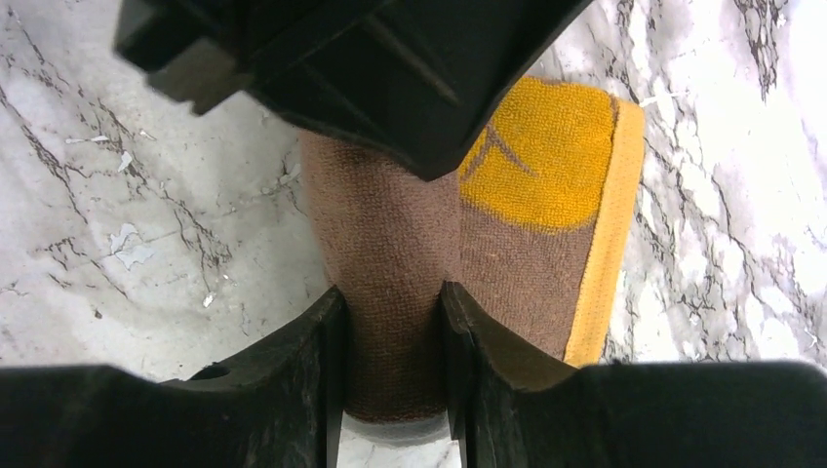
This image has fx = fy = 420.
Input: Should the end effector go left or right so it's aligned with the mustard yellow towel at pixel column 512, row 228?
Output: Right.
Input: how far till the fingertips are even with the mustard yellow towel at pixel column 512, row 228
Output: 2.6 centimeters.
